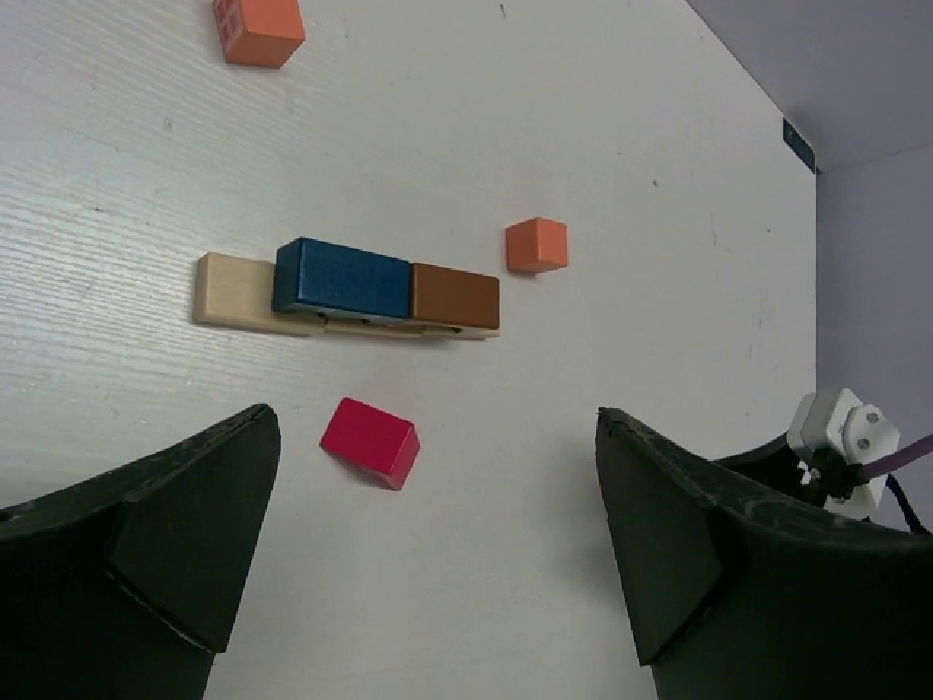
<question>If the photo were cut vertically halfway between the red block at (376,441) and the pale tan block at (235,285), would the pale tan block at (235,285) be on the left or right piece?</question>
<answer>left</answer>
<question>In the camera view, does sliding the pale tan block at (235,285) away from the red block at (376,441) mean moving it left or right?</question>
<answer>left</answer>
<question>Is a rightward sweep from the image centre the one that risks meeting the red-orange block at (260,29)?</question>
<answer>no</answer>
<question>Moving sideways, through which edge could the red-orange block at (260,29) leave the frame after the shorter trip: right or left?</question>
<answer>left</answer>
